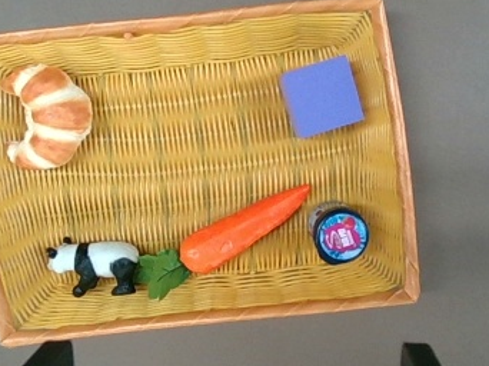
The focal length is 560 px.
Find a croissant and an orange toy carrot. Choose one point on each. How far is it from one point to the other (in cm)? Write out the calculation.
Croissant: at (59, 109), depth ≈ 50.7 cm
Orange toy carrot: at (215, 245), depth ≈ 53.3 cm
Gap across the image ≈ 19.0 cm
Depth gap = 53.3 − 50.7 = 2.6 cm
Straight-line distance = √(gap across the image² + depth gap²) = √(19.0² + 2.6²) = 19.2 cm
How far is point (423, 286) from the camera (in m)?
0.58
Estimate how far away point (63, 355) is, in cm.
14.3
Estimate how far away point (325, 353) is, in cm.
57.9
